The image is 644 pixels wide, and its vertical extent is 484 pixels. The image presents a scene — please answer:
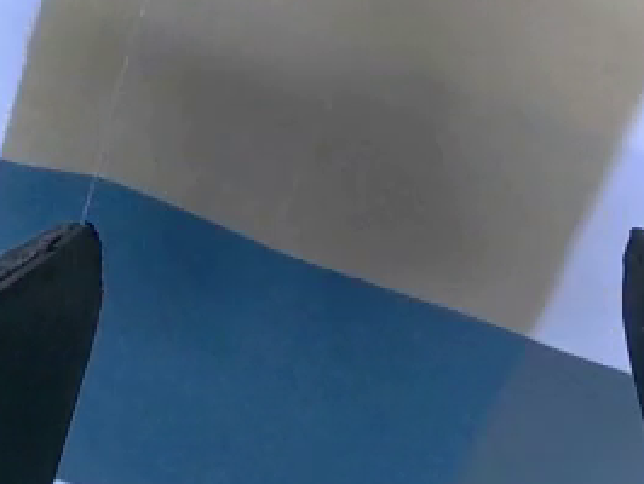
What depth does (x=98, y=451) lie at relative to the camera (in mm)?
295

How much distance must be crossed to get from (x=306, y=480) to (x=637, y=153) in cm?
13.7

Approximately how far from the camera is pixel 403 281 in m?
0.261

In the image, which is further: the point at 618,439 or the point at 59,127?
the point at 618,439

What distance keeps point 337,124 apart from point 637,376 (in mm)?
121

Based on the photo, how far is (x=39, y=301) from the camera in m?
0.129

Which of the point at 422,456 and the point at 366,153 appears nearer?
the point at 366,153

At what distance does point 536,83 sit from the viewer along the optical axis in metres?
0.234

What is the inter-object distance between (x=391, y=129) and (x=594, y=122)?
0.052 metres

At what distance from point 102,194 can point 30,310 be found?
5.28 inches

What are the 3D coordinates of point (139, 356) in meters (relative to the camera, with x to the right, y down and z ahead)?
(-0.051, 0.032, 0.279)

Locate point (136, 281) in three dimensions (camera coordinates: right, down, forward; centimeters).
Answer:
(-5.0, 1.0, 26.8)

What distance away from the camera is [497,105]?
237 millimetres

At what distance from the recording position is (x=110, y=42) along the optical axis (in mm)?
239

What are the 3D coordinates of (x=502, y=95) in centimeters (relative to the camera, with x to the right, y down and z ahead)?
(4.6, -3.7, 23.6)

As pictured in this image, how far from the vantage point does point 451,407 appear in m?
0.278

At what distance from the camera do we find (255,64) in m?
0.238

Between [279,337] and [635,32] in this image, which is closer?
[635,32]

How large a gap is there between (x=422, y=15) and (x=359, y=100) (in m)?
0.027

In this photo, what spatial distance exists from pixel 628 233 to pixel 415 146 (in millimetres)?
62

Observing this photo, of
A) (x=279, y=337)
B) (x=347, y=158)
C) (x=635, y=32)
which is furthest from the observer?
(x=279, y=337)

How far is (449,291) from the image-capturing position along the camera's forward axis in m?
0.261

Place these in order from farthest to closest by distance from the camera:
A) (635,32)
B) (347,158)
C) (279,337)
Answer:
1. (279,337)
2. (347,158)
3. (635,32)
